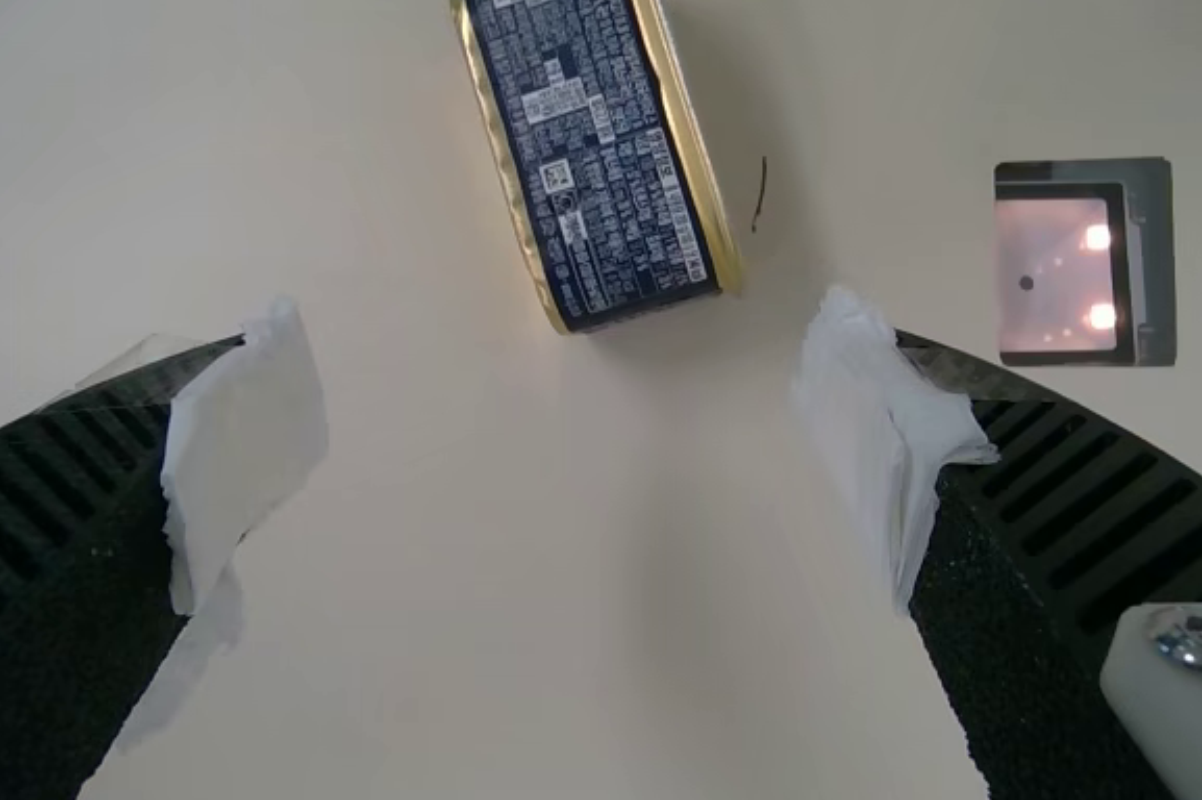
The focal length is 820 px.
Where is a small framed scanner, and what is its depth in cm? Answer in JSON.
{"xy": [1088, 294], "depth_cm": 24.2}
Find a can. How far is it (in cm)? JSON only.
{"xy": [605, 169], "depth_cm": 19.7}
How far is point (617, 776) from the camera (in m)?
0.252
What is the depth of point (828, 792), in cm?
24.7
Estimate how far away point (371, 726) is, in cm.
25.7
